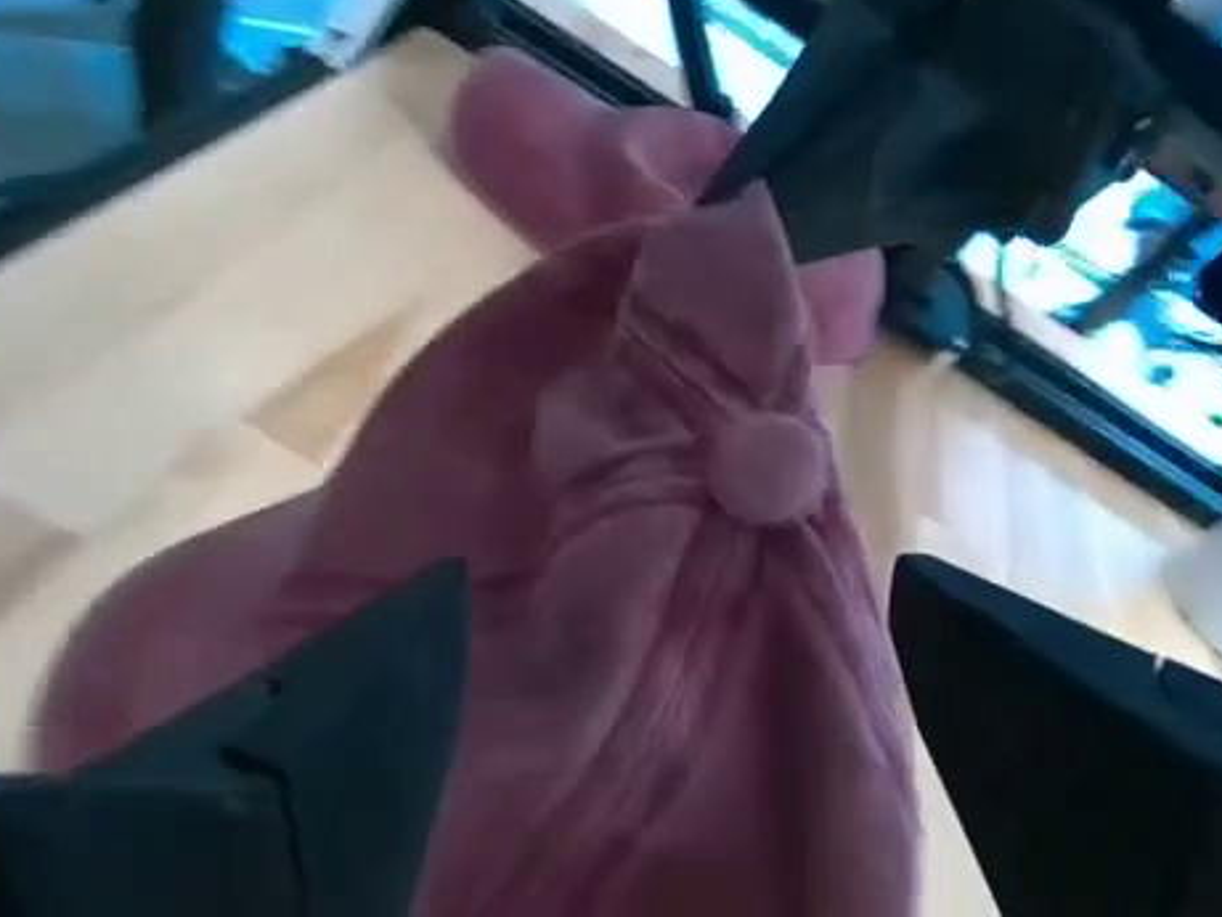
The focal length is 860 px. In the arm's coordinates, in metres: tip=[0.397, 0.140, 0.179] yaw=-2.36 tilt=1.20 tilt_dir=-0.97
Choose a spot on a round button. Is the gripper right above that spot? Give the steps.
Round button: at (767, 478)
Where the gripper would land: (629, 663)
Gap right in the picture ≈ 0.012 m
Gap up in the picture ≈ 0.022 m
Picture right, in the arm's axes = (cos(yaw), sin(yaw)) = (cos(-2.36), sin(-2.36)) = (-0.710, -0.704)
Picture up, in the arm's axes = (-sin(yaw), cos(yaw)) = (0.704, -0.710)
Move = gap right * picture right + gap up * picture up = 0.012 * (-0.710, -0.704) + 0.022 * (0.704, -0.710) = (0.007, -0.024) m
New position = tip + move = (0.397, 0.140) + (0.007, -0.024) = (0.404, 0.116) m
Length of the move = sqrt(0.007^2 + (-0.024)^2) = 0.025 m
Lined up (within 0.02 m)? 0.025 >= 0.02, so no
